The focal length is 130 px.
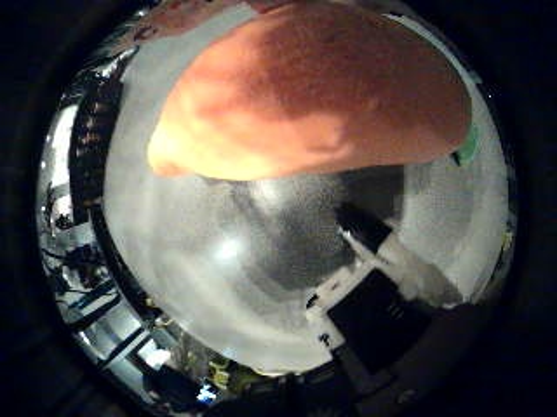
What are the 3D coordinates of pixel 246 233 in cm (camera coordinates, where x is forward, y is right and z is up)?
(8.6, -2.0, -2.0)

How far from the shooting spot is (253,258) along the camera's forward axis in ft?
0.292

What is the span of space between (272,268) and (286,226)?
0.112 ft

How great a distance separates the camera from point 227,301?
10.7cm

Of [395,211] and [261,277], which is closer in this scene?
[395,211]

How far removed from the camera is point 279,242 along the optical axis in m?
0.082

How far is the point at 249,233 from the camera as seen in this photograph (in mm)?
86

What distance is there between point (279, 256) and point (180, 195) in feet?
0.308

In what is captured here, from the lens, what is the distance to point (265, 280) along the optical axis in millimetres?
91

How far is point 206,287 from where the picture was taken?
0.361 feet

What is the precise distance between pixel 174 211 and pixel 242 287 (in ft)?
0.297

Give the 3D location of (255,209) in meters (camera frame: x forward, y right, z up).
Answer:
(0.082, -0.014, -0.003)

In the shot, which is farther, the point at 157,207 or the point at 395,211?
the point at 157,207

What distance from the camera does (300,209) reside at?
76 millimetres

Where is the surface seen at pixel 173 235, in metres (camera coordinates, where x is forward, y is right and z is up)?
(0.106, -0.102, -0.030)

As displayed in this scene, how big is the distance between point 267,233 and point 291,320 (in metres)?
0.093

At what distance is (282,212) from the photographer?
0.078 meters

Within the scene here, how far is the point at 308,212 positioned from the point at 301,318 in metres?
0.101

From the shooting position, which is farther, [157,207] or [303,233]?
[157,207]

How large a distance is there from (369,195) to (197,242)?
13.2 cm

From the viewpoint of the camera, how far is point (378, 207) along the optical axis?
65mm
